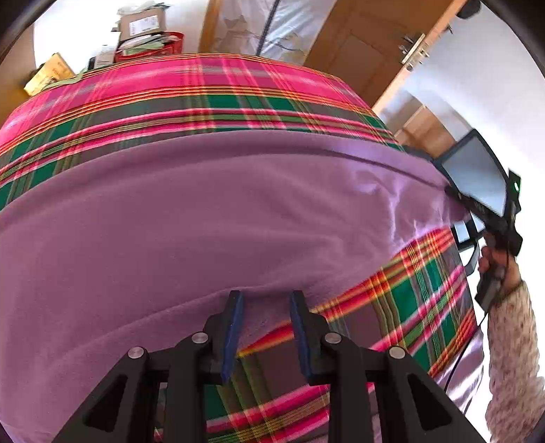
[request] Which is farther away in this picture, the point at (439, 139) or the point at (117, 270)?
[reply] The point at (439, 139)
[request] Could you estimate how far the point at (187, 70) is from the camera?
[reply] About 0.250 meters
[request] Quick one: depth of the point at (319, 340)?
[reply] About 0.077 meters
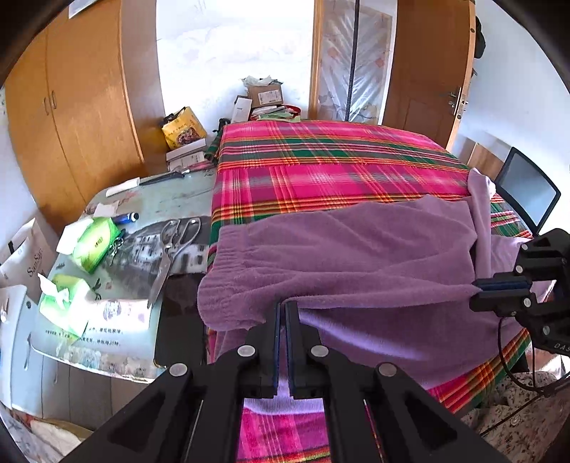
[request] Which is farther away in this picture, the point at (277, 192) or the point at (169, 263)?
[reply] The point at (169, 263)
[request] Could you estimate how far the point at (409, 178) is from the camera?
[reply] About 0.372 meters
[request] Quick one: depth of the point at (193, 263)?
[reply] About 0.375 meters
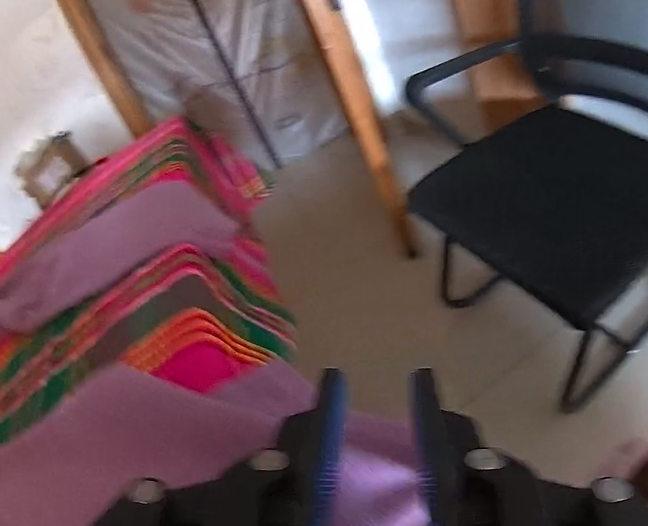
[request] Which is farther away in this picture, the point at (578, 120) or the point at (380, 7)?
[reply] The point at (380, 7)
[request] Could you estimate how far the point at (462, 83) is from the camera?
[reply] About 1.196 meters
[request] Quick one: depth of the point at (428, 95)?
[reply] About 1.435 meters
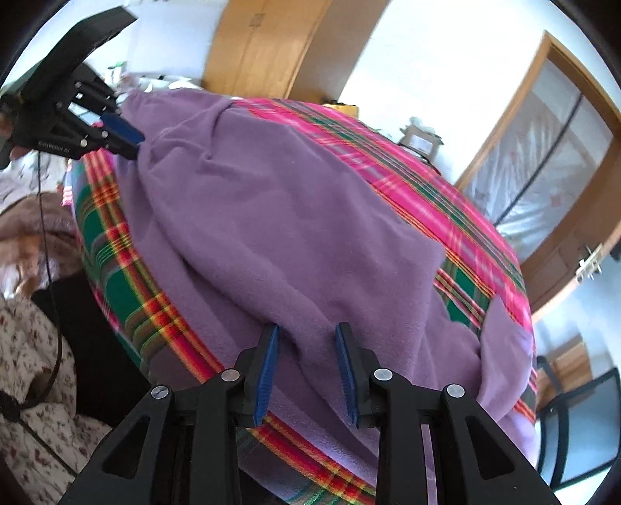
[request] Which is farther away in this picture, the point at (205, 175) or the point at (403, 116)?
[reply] The point at (403, 116)
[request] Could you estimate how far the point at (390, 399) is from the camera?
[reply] About 0.062 meters
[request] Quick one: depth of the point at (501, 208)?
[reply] About 1.286 meters
